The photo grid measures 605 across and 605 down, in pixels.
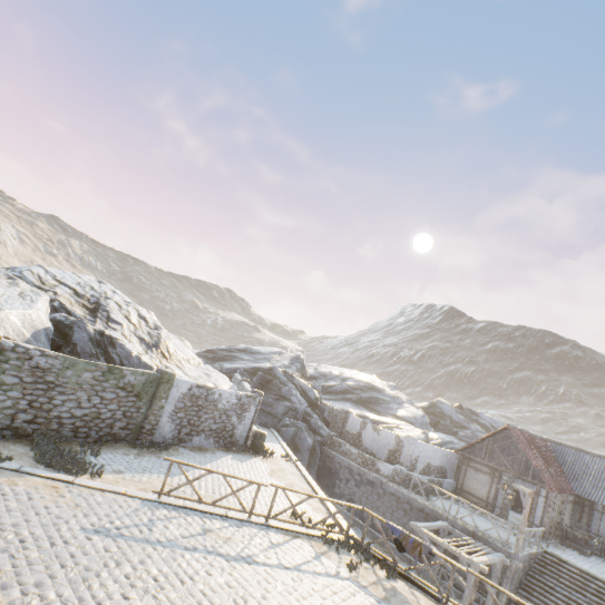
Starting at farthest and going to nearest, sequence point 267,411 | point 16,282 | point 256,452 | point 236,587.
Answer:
point 267,411 → point 256,452 → point 16,282 → point 236,587

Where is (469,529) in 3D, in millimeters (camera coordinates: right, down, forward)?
(8771, 12025, 18202)

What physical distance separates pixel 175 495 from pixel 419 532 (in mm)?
12401

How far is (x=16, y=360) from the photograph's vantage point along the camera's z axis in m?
11.4

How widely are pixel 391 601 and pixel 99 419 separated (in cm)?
1159

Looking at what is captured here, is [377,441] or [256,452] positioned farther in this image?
[377,441]

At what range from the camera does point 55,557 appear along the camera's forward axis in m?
6.86

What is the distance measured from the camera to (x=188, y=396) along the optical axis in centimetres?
1627

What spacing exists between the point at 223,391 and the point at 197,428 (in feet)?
6.85

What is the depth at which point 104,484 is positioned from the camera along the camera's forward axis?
1030 centimetres

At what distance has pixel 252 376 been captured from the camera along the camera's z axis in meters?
31.2

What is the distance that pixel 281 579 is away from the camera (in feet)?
28.0

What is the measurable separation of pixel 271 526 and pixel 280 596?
330 cm

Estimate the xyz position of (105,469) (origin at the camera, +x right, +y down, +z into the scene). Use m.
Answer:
(-6.48, 5.54, 11.38)

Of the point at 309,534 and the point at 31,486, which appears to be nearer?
the point at 31,486

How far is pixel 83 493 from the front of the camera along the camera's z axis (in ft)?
31.3

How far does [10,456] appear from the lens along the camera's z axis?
980cm

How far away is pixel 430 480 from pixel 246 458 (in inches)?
542

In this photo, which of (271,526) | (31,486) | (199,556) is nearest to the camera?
(199,556)

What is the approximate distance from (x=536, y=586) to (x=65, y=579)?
2145 cm

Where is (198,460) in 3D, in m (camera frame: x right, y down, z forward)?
(-4.49, 6.93, 15.07)

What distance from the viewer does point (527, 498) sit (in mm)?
17041

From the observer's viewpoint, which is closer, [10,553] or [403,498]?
[10,553]
